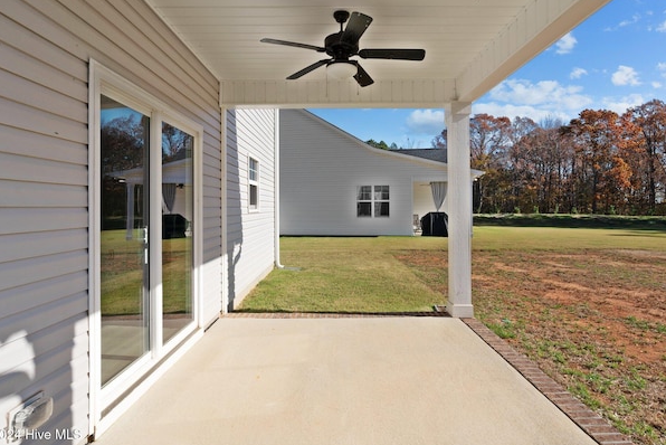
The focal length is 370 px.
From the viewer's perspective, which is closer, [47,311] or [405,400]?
[47,311]

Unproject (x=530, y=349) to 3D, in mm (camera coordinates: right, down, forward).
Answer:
(1928, 1238, 3626)

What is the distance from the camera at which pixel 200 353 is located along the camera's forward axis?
3.50 metres

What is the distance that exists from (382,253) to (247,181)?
5591mm

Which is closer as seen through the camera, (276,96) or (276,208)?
(276,96)

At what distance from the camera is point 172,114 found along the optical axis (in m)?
3.22

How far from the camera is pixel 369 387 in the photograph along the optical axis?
2.82 metres

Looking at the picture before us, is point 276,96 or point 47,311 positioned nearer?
point 47,311

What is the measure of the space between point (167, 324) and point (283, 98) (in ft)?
9.51

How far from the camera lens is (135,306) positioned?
2781mm

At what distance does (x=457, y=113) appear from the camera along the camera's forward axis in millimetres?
4549

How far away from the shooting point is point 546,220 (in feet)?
79.8

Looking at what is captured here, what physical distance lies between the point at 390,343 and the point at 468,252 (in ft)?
5.55

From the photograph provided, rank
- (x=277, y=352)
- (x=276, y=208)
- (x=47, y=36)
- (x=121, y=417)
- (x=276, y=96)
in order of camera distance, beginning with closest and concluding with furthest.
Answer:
(x=47, y=36)
(x=121, y=417)
(x=277, y=352)
(x=276, y=96)
(x=276, y=208)

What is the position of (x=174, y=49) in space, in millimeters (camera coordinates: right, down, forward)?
(-1425, -1558, 3352)

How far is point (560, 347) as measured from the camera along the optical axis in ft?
12.1

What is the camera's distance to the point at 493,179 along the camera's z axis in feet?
93.8

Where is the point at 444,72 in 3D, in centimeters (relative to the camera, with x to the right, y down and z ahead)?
(130, -176, 432)

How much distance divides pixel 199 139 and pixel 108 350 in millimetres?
2256

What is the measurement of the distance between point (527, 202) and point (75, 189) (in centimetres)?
3065

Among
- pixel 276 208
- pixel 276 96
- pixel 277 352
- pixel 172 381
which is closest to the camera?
pixel 172 381

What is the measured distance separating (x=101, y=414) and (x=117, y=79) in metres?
2.09

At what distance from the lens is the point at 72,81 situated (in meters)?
2.00
